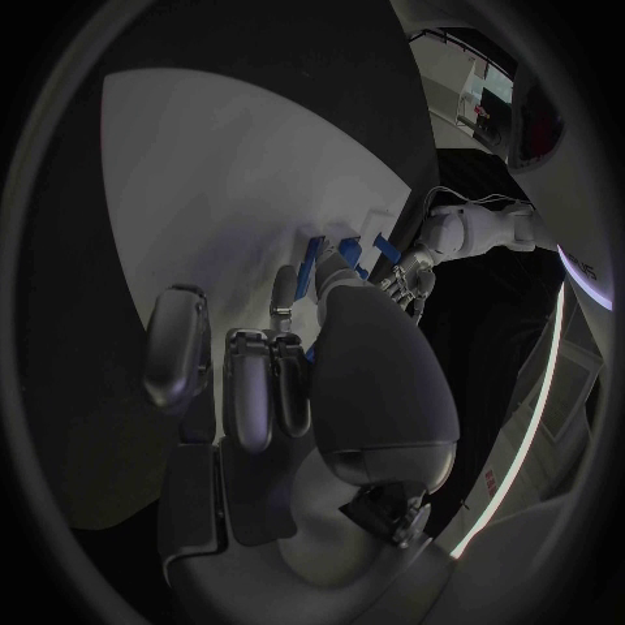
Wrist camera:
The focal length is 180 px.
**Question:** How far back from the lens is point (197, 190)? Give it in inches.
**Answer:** 2.5 in.

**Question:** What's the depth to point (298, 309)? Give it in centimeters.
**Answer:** 21.5 cm.

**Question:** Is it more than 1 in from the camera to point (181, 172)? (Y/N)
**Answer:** Y.

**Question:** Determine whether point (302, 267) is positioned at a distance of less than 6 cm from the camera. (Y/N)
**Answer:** N.

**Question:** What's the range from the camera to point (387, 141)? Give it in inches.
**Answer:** 5.6 in.

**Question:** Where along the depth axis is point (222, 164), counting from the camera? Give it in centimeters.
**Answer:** 6.6 cm.

